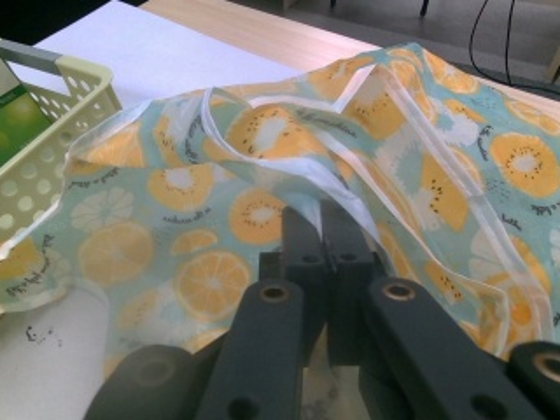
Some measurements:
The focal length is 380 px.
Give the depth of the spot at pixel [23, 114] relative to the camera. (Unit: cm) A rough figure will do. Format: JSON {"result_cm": 33}
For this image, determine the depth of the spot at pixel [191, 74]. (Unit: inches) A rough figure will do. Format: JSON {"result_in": 16}
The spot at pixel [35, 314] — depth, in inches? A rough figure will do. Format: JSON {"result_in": 10}
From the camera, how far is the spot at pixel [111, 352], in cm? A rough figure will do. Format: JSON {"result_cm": 22}
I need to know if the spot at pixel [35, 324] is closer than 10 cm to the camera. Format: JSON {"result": false}
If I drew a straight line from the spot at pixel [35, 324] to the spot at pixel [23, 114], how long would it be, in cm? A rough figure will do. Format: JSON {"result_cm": 19}
